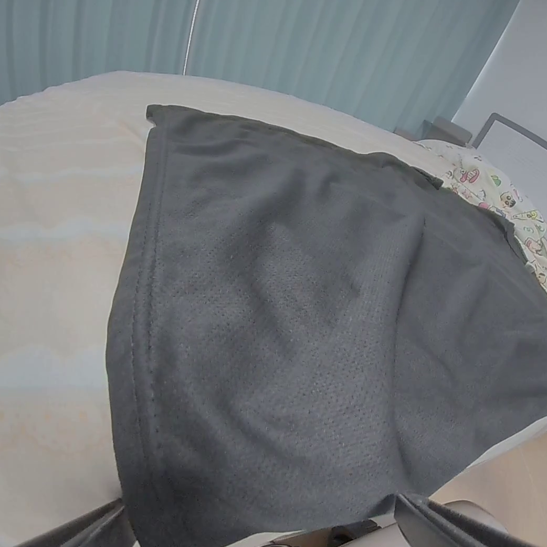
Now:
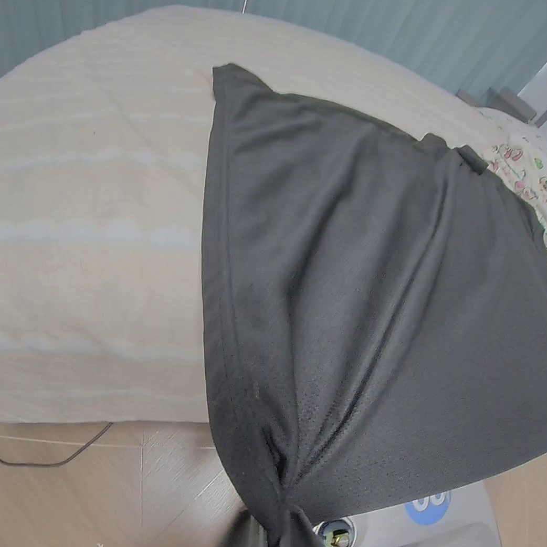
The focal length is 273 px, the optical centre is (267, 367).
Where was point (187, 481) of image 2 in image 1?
out of view
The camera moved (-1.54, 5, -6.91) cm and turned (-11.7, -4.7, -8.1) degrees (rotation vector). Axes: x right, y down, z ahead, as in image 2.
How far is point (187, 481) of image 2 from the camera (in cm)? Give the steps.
Match in image 1: out of view, so can't triangulate
Depth: about 49.8 cm
